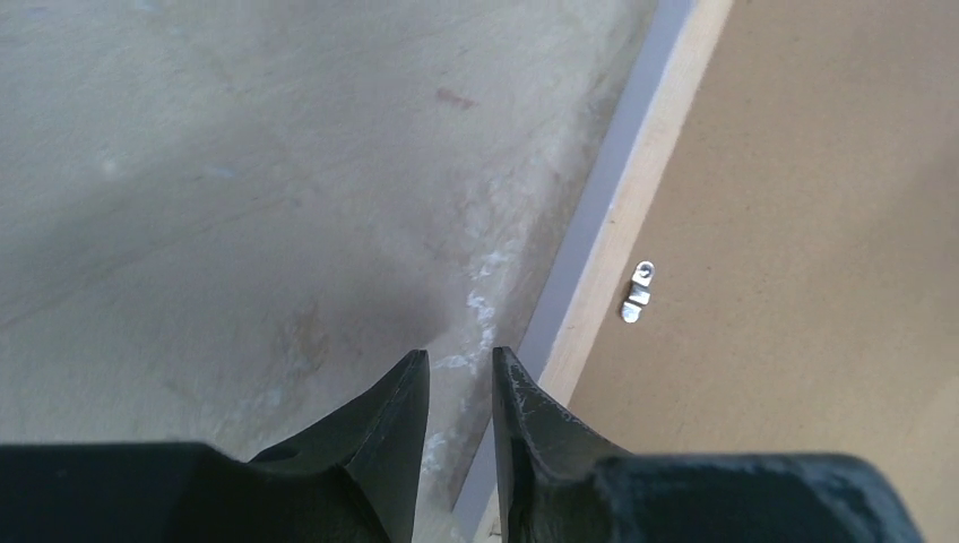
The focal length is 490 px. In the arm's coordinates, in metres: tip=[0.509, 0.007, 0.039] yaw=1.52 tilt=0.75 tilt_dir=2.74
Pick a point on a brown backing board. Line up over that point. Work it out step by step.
Brown backing board: at (787, 353)
Where the gripper would land: (445, 340)
Error right in the image ≈ 0.166 m
Error up in the image ≈ -0.021 m
Image right, in the arm's axes = (cos(yaw), sin(yaw)) = (cos(1.52), sin(1.52)) = (0.051, 0.999)
Image up, in the arm's axes = (-sin(yaw), cos(yaw)) = (-0.999, 0.051)
Move = error right * image right + error up * image up = 0.166 * (0.051, 0.999) + (-0.021) * (-0.999, 0.051) = (0.029, 0.165) m
Target = tip + move = (0.509, 0.007) + (0.029, 0.165) = (0.538, 0.172) m
Length of the move = sqrt(0.029^2 + 0.165^2) = 0.168 m
Lined up to begin with (within 0.02 m)? 0.168 >= 0.02, so no
